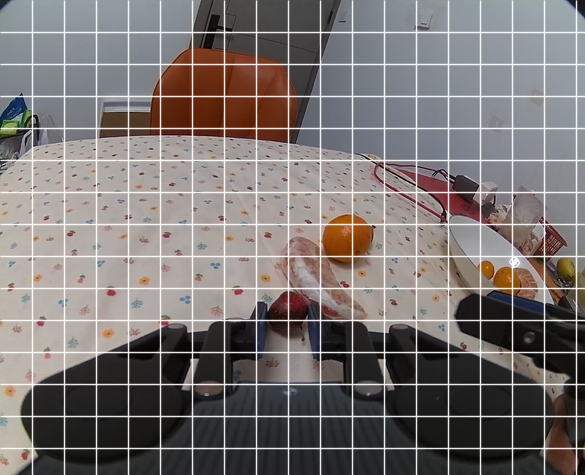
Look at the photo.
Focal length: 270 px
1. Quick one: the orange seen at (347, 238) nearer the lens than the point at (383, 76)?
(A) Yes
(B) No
A
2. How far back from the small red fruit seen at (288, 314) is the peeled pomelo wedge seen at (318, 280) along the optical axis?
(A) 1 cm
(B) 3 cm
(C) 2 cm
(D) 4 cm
D
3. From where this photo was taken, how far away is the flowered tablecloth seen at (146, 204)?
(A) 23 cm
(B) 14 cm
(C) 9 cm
A
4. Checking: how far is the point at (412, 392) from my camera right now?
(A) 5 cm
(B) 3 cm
A
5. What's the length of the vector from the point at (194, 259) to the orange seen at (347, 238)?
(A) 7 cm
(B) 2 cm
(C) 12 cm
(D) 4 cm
C
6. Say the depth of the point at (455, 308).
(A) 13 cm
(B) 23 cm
B
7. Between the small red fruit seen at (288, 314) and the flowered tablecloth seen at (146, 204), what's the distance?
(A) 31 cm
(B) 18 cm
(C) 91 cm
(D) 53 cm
B
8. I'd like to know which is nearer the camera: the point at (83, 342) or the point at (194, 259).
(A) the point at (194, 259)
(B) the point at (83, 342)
B
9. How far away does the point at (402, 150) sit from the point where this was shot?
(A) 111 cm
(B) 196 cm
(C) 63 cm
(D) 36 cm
A
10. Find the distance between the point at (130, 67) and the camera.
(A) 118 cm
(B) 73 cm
A
